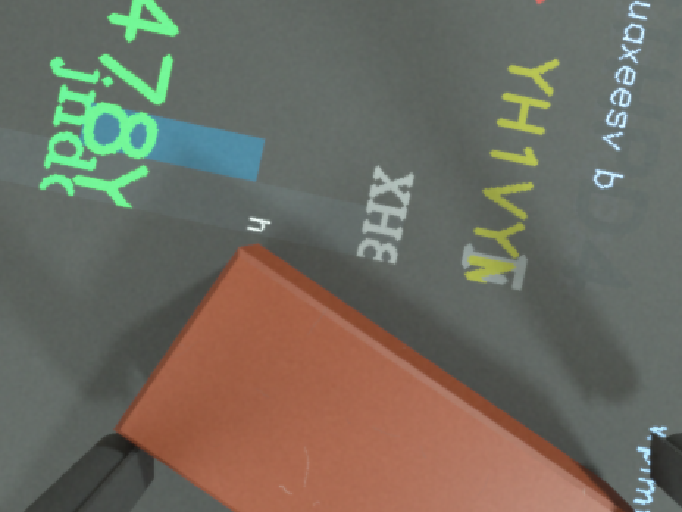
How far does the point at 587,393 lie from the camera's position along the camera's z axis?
125 mm

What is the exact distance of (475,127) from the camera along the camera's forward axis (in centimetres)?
12.2

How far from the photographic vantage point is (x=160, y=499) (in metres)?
0.128

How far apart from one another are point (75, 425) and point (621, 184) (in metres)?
0.128

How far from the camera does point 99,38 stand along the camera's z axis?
4.84 inches

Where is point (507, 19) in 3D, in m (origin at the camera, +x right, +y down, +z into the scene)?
(0.036, -0.051, 0.121)

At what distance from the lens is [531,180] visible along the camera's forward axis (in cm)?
12.3

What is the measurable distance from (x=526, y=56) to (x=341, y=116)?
0.042 m

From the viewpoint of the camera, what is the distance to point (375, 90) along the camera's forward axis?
0.401 ft

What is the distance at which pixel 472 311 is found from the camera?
0.408 ft

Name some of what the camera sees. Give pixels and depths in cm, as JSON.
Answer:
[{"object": "block", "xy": [365, 443], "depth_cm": 10.3}]

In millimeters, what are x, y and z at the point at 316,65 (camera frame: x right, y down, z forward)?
(-5, -41, 122)

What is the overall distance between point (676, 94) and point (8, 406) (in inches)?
6.25

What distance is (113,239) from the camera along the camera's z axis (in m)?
0.125
